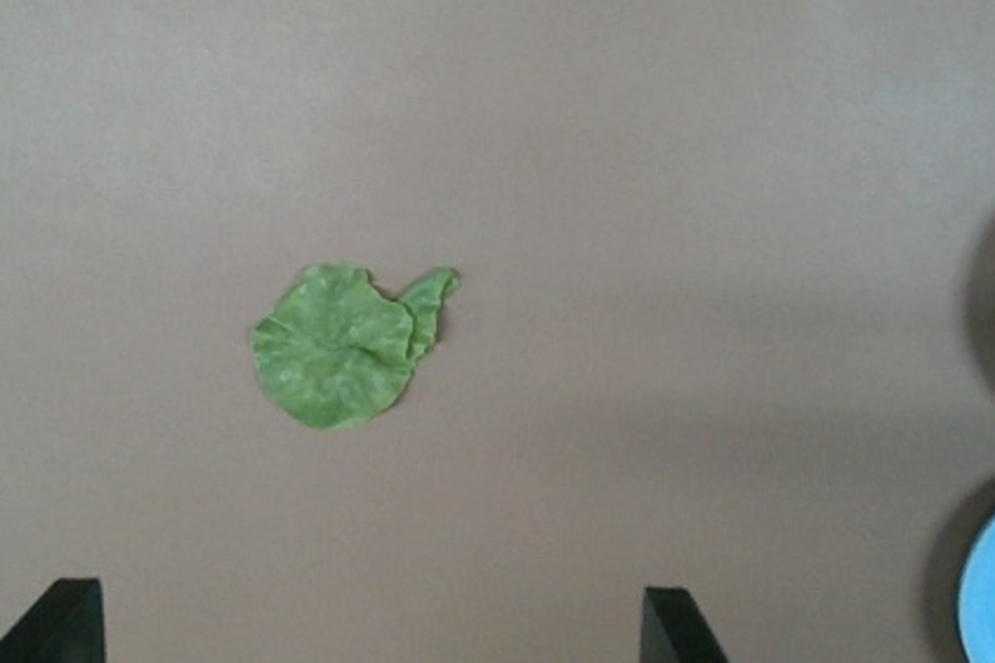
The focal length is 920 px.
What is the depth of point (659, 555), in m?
0.637
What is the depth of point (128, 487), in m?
0.643
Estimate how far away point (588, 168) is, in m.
0.609
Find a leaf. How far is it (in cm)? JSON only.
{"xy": [338, 348], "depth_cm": 62.4}
